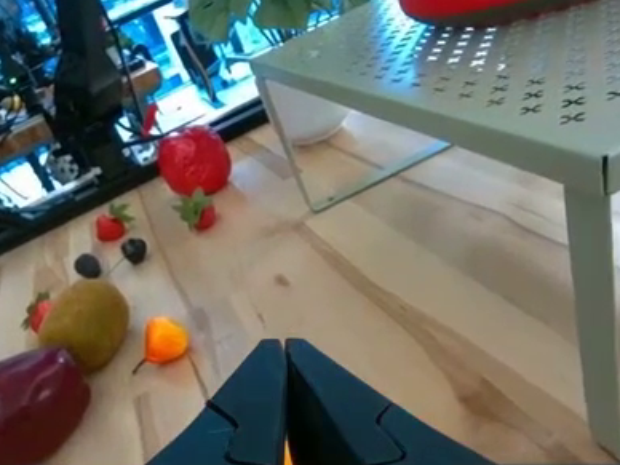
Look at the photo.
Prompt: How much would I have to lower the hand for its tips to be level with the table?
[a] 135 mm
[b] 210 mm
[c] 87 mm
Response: a

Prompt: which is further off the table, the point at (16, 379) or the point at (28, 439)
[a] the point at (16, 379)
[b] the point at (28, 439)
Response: a

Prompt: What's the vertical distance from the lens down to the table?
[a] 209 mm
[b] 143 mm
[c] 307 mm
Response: a

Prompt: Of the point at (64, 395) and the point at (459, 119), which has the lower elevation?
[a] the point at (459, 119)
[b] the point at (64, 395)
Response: b

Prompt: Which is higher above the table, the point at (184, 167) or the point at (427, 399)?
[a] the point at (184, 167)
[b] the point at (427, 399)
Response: a

